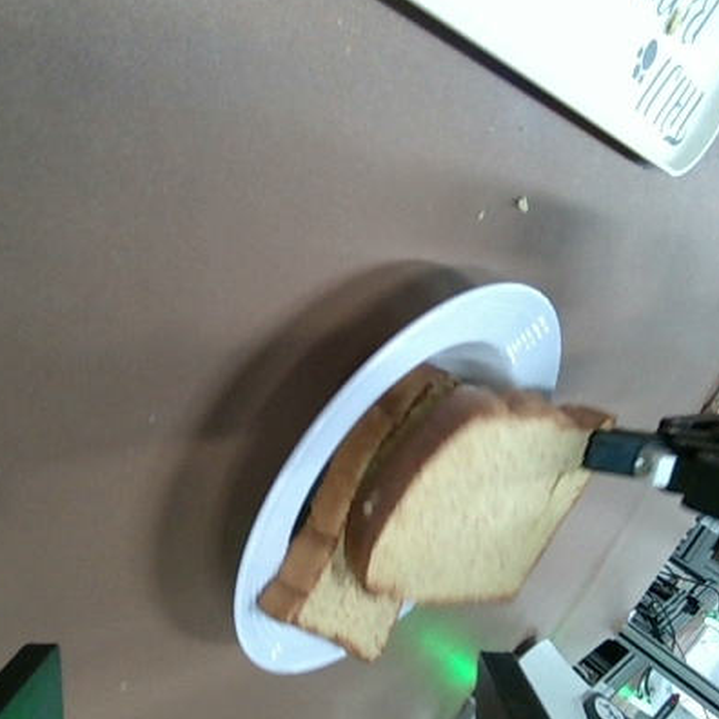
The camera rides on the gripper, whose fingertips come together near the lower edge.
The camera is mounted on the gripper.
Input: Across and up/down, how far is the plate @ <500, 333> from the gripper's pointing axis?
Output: 9.4 cm right; 8.9 cm up
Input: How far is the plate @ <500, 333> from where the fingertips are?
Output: 20.9 cm
